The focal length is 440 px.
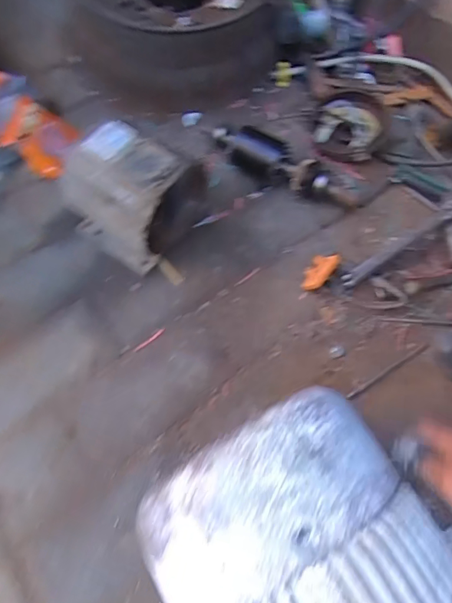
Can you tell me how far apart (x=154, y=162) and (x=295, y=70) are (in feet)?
1.617

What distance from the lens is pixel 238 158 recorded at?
0.792 m

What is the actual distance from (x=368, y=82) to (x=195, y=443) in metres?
0.792

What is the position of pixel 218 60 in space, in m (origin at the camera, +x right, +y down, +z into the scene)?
(-0.014, -0.456, 0.791)

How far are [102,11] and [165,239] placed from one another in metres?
0.440

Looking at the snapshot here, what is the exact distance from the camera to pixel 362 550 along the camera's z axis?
1.139 feet

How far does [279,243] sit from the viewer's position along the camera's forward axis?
0.746 meters

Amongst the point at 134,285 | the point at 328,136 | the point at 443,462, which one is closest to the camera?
the point at 443,462

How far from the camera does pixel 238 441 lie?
38.5 cm

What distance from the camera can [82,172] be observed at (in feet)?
1.994

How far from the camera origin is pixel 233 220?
0.772m

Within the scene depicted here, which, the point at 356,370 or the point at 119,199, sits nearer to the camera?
the point at 119,199

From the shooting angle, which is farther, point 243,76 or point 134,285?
point 243,76

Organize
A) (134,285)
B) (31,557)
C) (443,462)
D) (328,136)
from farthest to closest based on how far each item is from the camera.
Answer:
(328,136), (134,285), (31,557), (443,462)

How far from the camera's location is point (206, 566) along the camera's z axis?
0.361m

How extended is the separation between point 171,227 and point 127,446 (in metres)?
0.346

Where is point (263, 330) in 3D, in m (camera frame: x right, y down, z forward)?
(0.058, 0.043, 0.690)

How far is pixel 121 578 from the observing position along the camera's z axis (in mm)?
571

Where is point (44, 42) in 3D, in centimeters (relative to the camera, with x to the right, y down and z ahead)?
(-45.1, -64.2, 103.3)

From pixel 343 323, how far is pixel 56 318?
45.3cm

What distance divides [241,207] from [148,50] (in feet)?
1.081

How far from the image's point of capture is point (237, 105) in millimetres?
881

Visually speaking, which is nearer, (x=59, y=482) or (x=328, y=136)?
(x=59, y=482)
